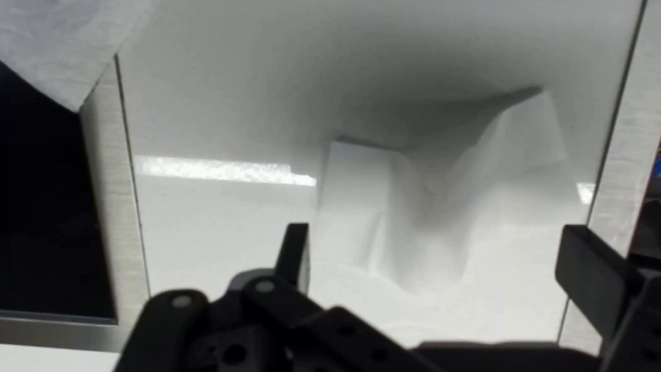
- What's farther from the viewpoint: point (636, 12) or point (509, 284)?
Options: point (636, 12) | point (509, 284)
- point (509, 284)
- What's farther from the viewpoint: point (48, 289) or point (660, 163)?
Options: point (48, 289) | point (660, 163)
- point (660, 163)
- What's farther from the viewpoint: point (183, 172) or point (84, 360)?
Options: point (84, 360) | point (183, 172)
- point (84, 360)
